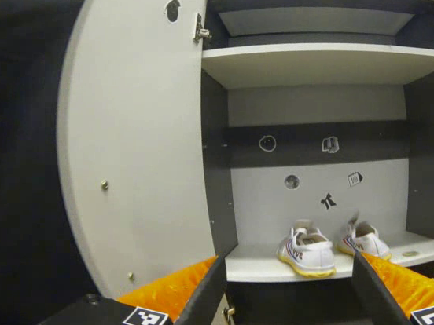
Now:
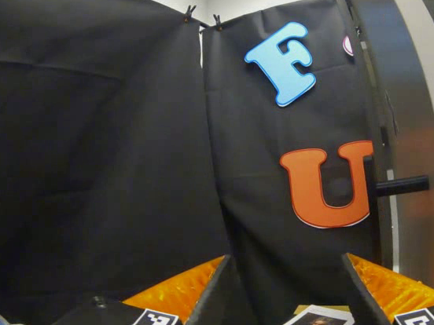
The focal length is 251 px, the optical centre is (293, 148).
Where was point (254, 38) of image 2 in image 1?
hidden
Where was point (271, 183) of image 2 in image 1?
hidden
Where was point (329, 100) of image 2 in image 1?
hidden
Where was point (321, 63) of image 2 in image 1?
hidden
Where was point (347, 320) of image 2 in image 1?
hidden
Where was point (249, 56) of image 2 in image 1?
hidden
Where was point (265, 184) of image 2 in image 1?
hidden
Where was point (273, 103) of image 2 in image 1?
hidden
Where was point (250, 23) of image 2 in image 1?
hidden
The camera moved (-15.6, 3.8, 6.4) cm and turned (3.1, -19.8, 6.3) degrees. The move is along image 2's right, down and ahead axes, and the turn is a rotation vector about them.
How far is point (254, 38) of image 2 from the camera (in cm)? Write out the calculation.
Same point in image 1: hidden, so can't triangulate
Estimated depth: about 88.2 cm
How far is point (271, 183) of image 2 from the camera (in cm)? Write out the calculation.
Same point in image 1: hidden, so can't triangulate
Estimated depth: about 83.8 cm
